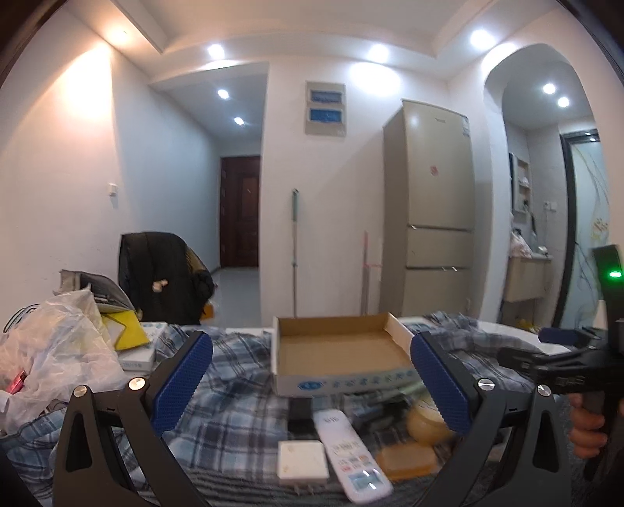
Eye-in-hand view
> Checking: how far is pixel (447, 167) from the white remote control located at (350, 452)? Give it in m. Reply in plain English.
In the real scene, pixel (447, 167) and the white remote control located at (350, 452) are separated by 1.56 metres, point to point.
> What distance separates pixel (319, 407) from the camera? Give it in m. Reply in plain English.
Measured from the camera, pixel (319, 407) is 0.28 metres away.
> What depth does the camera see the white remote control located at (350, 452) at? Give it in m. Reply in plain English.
The z-distance from the camera to the white remote control located at (350, 452) is 0.19 metres.
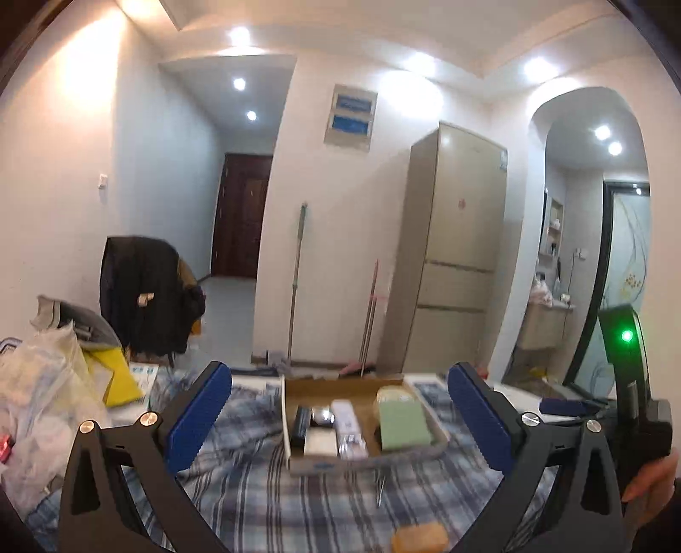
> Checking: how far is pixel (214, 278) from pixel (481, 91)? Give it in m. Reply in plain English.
In the real scene, pixel (214, 278) and pixel (481, 91) are separated by 4.48 metres, point to point.
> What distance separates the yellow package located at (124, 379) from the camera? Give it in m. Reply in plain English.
Measured from the camera, the yellow package located at (124, 379) is 0.31 metres away.
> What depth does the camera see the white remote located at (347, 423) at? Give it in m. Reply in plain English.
The z-distance from the camera to the white remote located at (347, 423) is 0.38 metres.
